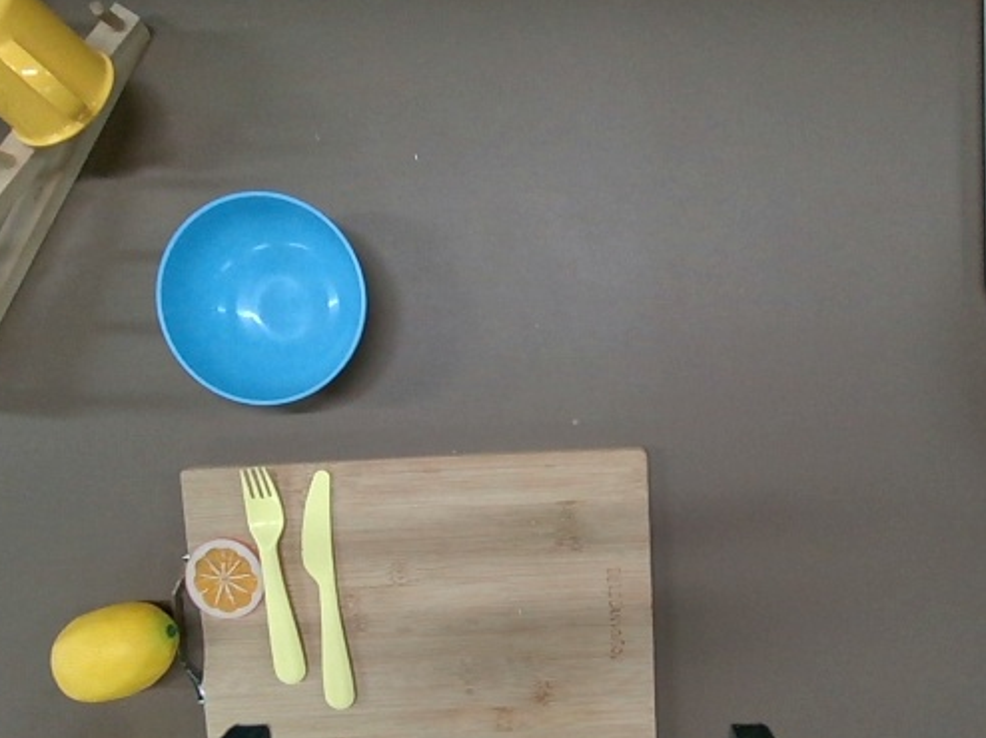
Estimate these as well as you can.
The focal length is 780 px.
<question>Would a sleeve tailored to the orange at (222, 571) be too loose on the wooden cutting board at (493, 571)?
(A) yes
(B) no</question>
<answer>(B) no</answer>
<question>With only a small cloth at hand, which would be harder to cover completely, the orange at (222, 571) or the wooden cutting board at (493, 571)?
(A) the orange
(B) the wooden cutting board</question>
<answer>(B) the wooden cutting board</answer>
